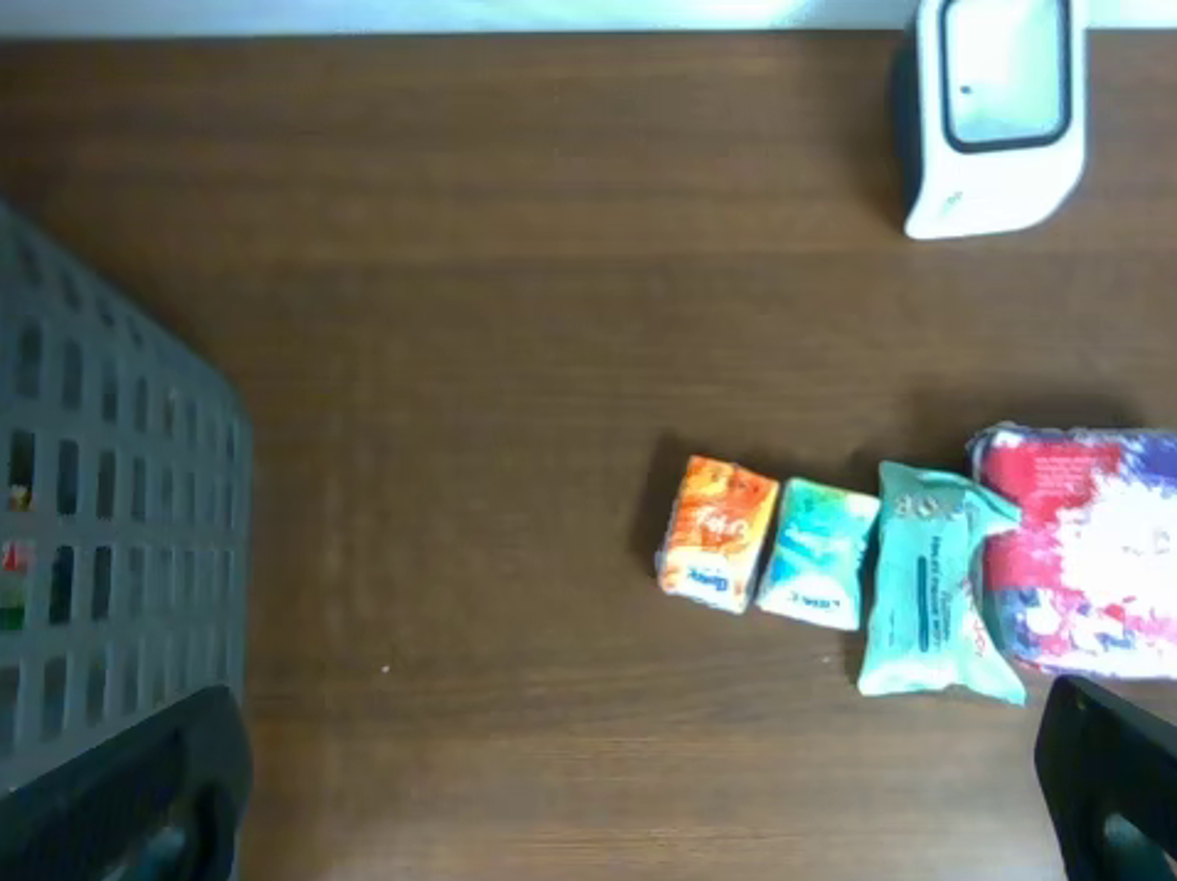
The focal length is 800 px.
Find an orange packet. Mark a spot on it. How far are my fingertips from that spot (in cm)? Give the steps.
Where the fingertips would meet: pixel (641, 727), depth ≈ 9.5 cm
Orange packet: pixel (710, 552), depth ≈ 42.6 cm
Forward = object depth − fingertip depth = 42.6 − 9.5 = 33.1 cm
Right of the fingertips ≈ 3.3 cm
Down from the fingertips ≈ 2.4 cm
Straight-line distance = √(forward² + right² + down²) = √(33.1² + 3.3² + 2.4²) = 33.4 cm
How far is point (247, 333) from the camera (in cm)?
47.3
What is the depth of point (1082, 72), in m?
0.428
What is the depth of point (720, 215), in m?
0.490
